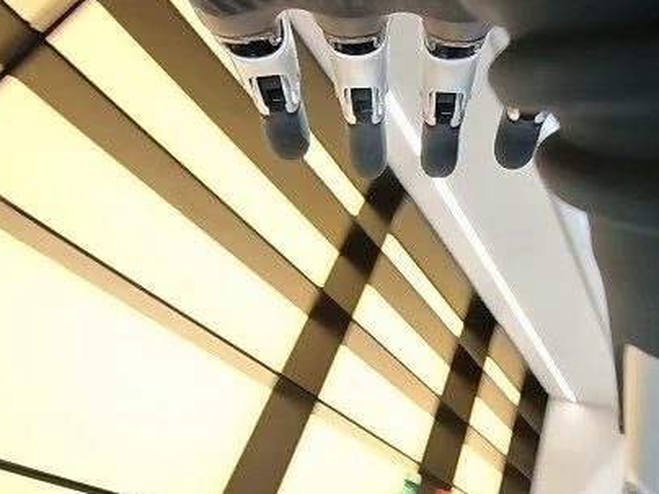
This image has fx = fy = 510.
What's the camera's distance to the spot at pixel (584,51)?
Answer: The scene depth at the spot at pixel (584,51) is 5.5 centimetres.
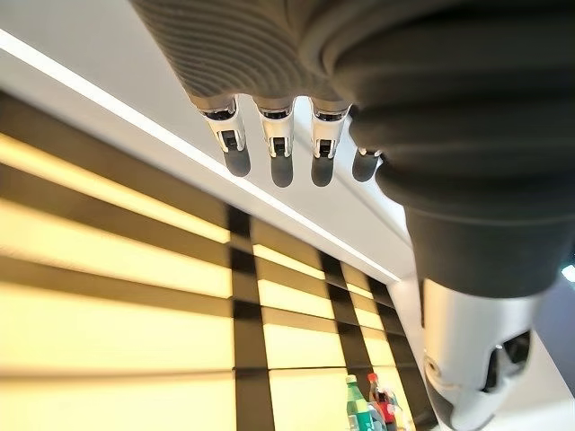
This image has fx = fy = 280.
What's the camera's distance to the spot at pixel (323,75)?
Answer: The scene depth at the spot at pixel (323,75) is 7.1 centimetres.
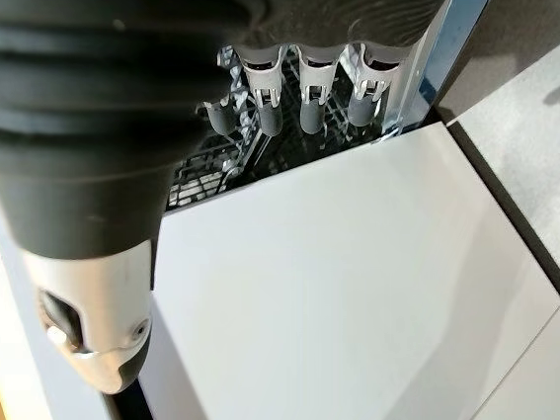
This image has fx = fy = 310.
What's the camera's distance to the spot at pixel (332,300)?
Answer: The scene depth at the spot at pixel (332,300) is 43.2 centimetres.
